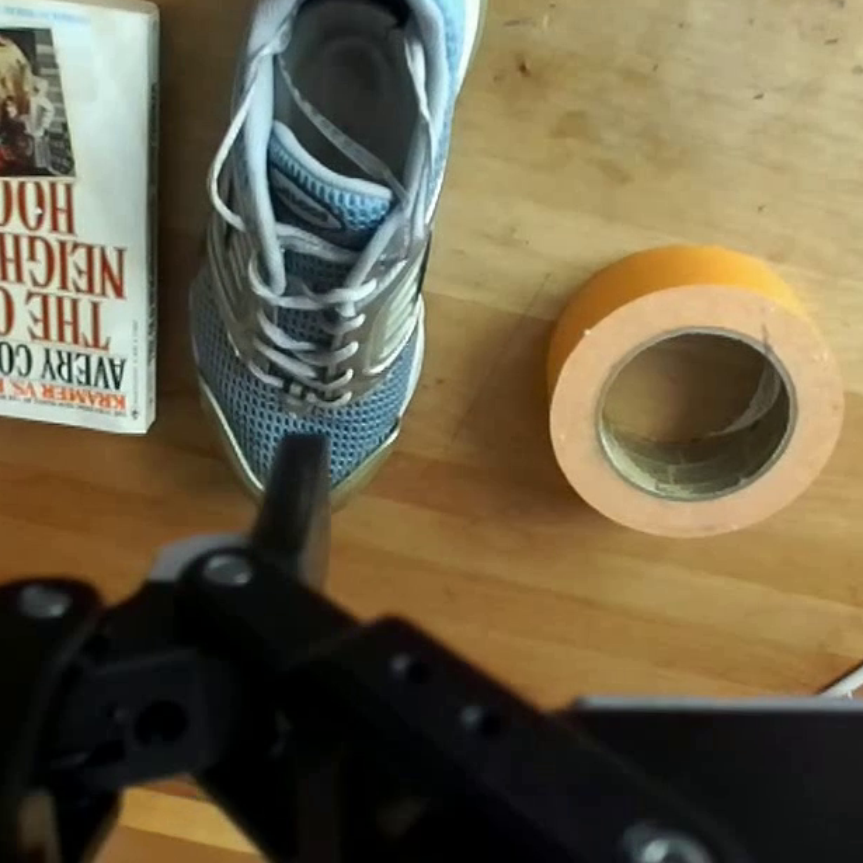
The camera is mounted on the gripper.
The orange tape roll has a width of 4.5 inches.
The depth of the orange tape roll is 17.4 inches.
